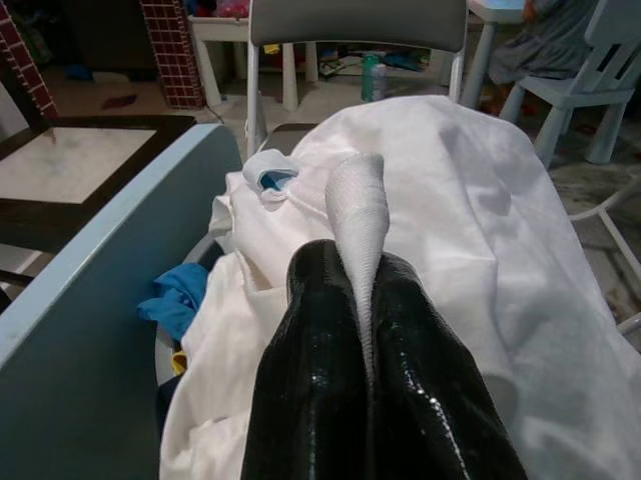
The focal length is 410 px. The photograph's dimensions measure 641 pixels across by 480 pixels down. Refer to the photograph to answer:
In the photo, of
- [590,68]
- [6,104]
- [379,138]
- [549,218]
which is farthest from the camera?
[590,68]

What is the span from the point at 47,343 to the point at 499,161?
1.046 ft

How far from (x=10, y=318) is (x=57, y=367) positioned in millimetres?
43

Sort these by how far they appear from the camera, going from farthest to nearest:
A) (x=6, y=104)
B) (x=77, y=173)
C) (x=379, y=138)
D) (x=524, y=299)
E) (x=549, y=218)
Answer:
(x=6, y=104) > (x=77, y=173) > (x=549, y=218) > (x=379, y=138) > (x=524, y=299)

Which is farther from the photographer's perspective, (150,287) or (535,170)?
(150,287)

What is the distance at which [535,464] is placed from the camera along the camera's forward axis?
14.8 centimetres

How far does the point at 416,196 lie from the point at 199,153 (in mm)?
303

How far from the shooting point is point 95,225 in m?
0.32

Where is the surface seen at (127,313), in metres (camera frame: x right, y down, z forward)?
(-0.159, 0.061, 0.327)

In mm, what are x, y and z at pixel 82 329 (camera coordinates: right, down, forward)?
(-170, 64, 284)

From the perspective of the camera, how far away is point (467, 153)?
231 mm

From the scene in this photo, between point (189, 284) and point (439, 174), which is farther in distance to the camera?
point (189, 284)

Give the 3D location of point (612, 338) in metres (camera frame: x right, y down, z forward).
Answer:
(0.148, 0.051, 0.205)

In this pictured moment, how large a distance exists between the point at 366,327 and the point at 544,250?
0.597 ft

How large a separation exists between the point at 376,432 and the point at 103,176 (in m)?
0.87

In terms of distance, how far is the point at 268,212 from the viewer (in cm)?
19.9

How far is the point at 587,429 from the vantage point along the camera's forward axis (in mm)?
166

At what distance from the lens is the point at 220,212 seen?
1.025ft

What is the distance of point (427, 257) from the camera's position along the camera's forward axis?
161mm

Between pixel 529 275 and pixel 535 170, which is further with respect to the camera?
pixel 535 170

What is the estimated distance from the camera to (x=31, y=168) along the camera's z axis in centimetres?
83.9

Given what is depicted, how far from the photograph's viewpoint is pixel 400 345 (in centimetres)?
6.2

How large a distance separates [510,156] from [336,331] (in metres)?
0.27
